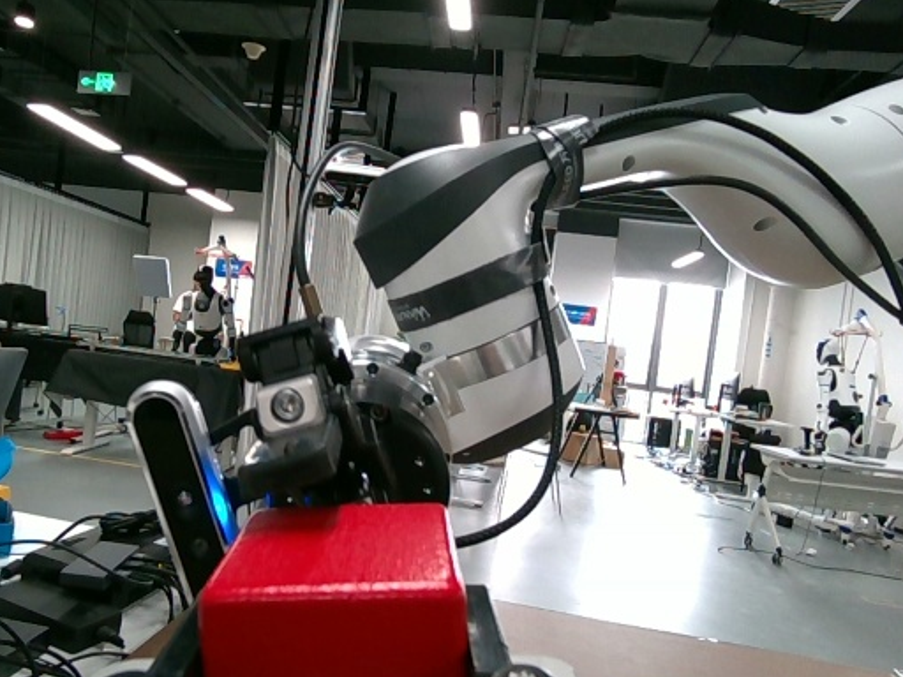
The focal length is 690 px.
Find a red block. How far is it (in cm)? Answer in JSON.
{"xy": [334, 624], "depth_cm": 12.3}
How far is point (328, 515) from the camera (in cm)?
16.7
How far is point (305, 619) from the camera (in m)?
0.123
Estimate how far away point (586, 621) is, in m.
1.242
